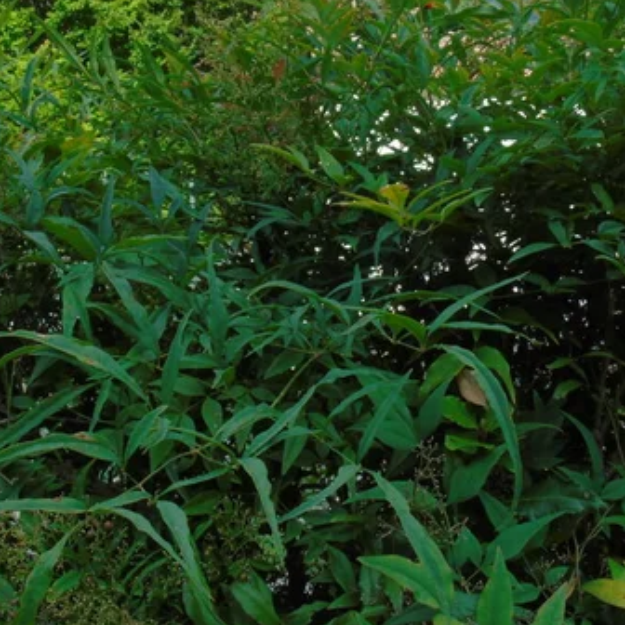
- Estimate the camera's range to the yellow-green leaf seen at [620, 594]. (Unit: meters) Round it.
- 0.87 m or so.
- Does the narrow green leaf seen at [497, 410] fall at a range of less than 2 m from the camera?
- yes
